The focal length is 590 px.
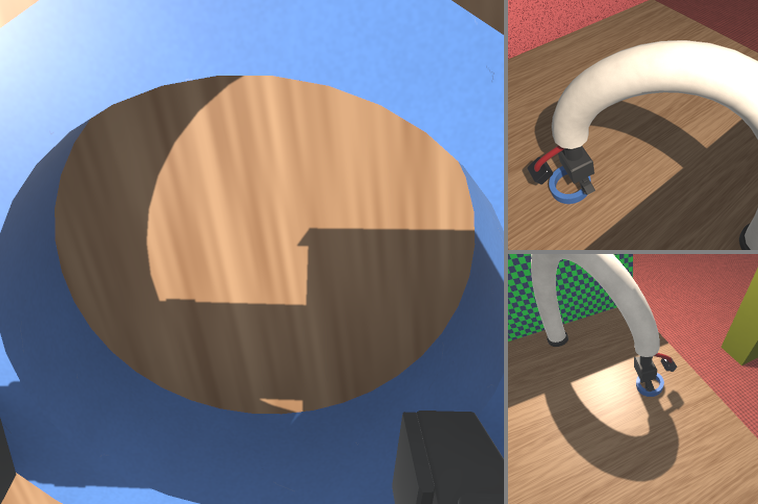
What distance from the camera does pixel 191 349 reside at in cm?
12.0

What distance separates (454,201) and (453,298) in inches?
0.78

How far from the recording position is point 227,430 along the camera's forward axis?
0.121m

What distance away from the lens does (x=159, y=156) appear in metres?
0.100

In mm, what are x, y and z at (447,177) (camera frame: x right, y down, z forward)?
(33, -13, 98)

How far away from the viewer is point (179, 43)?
6.8 centimetres

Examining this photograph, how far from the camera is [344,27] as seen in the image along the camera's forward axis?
0.216 ft

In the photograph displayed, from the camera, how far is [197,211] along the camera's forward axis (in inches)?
4.13

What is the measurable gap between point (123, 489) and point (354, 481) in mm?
41

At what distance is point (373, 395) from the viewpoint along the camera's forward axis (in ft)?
0.394

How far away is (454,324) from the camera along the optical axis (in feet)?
0.359

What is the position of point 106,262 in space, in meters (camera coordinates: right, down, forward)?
(-0.027, 0.002, 0.111)

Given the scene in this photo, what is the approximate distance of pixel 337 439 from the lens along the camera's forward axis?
0.115 meters

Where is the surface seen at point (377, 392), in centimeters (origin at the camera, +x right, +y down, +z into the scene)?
(2.6, 2.9, 12.0)
